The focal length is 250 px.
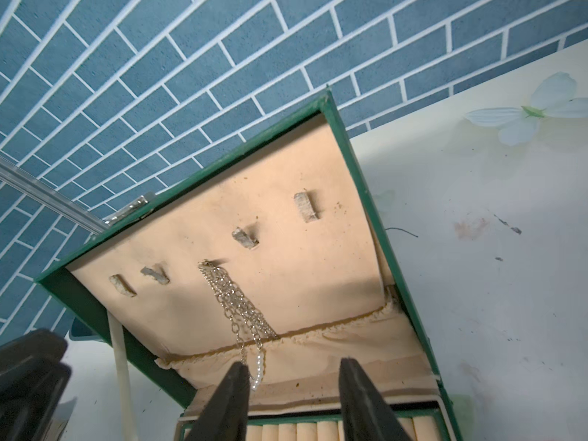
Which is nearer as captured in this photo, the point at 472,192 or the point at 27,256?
the point at 472,192

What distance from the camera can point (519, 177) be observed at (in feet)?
0.88

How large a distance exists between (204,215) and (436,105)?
1.294 ft

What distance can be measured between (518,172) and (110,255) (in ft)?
1.28

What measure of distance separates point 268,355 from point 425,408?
108mm

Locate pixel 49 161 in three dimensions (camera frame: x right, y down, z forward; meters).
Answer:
(-0.561, -0.126, 0.554)

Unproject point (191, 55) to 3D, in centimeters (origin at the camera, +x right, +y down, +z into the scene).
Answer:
(-15.5, -23.2, 37.6)

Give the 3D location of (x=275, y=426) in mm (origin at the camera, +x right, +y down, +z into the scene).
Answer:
(-15, 147, 185)

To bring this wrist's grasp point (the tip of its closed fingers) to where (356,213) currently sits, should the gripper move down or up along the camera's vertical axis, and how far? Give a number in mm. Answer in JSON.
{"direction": "up", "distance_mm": 57}

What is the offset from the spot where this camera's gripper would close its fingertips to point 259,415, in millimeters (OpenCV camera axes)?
(-26, 92, 99)

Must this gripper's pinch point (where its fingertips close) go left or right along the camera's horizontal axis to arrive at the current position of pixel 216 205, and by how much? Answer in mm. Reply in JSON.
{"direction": "left", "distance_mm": 43}

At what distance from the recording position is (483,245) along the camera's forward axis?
9.71 inches

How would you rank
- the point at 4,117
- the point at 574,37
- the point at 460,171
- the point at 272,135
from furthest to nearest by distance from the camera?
the point at 4,117, the point at 574,37, the point at 460,171, the point at 272,135

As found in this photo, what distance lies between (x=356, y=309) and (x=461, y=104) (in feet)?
1.15

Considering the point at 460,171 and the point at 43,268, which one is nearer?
the point at 460,171

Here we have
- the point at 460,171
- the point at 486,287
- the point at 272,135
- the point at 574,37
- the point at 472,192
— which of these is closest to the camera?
the point at 272,135

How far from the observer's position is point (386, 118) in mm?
429

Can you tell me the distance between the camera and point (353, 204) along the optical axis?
0.13 meters

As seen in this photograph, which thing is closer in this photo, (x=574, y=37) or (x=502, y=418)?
(x=502, y=418)

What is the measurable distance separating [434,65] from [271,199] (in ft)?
1.22

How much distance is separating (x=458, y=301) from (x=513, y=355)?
0.05 meters

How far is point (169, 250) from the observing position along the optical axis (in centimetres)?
16.4

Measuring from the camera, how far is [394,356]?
16.7 centimetres

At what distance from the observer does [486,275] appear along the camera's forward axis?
23.0cm

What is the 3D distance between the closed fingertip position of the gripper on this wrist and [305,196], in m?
0.07

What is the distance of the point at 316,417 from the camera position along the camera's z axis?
175mm

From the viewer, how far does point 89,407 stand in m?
0.37
